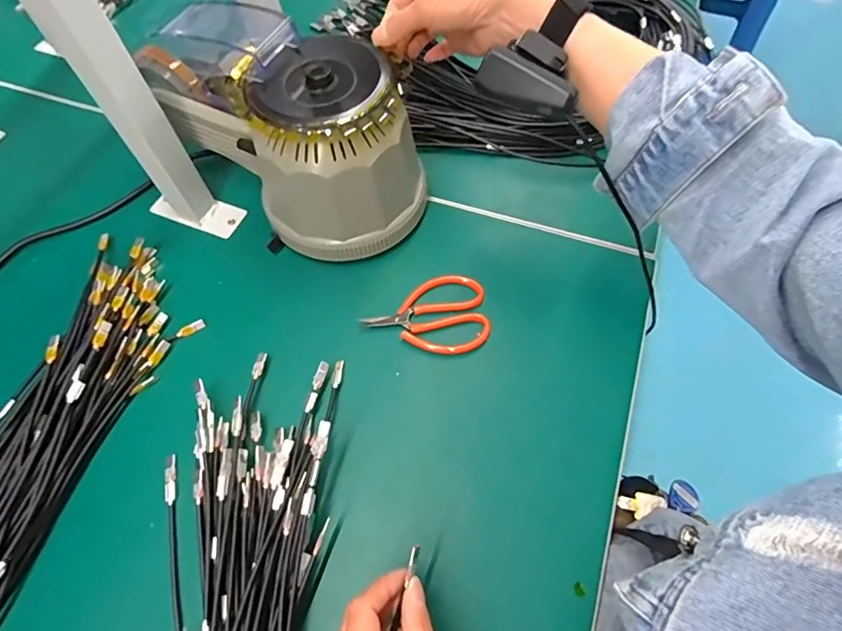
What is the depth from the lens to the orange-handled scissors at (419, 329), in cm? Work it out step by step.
Edge pixels: (360, 322), (484, 296)
True size across the line of sight ~ 11.4 cm
Size in the image = sqrt((484 - 360)**2 + (322 - 296)**2) = 127 px
Focal length ~ 470 px
Depth = focal length * true size / size in the image = 470 * 11.4 / 127 = 42.2 cm
